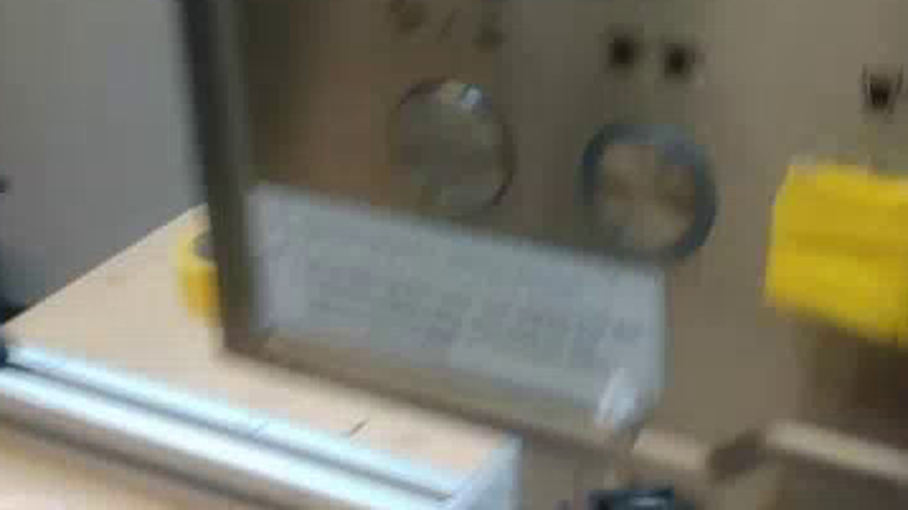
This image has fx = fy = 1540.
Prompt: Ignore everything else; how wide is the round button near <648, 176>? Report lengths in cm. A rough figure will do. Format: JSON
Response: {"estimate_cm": 2}

